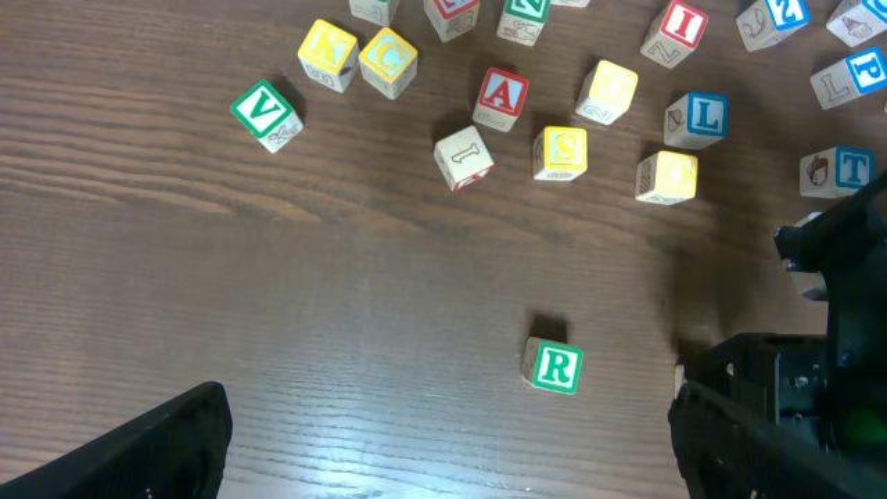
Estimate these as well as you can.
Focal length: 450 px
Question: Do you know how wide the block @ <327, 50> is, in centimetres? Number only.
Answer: 3.7

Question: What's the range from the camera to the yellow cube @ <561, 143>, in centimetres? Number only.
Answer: 30.7

